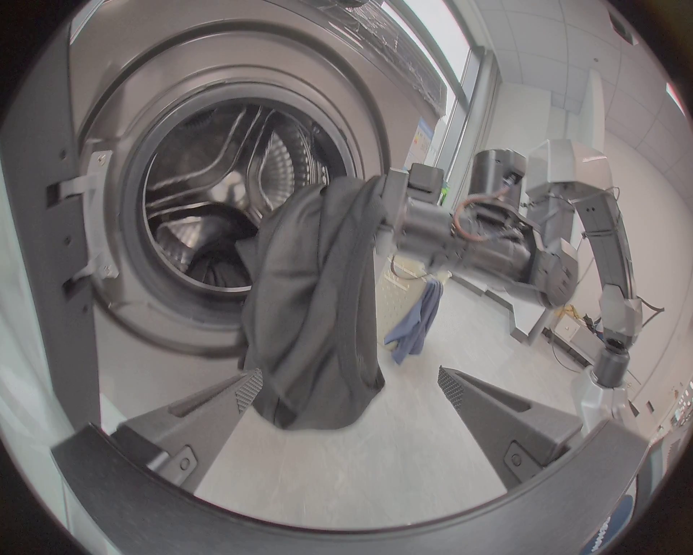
<question>How far apart are pixel (272,168) and pixel (412,416) in real space, point to point in inches?</question>
<answer>33.8</answer>
<question>Distance of pixel (219,375) from the lens in inches?</question>
<answer>10.9</answer>
<question>Is it more than 10 inches from the camera to pixel (282,132)? Return a boolean.</question>
<answer>True</answer>
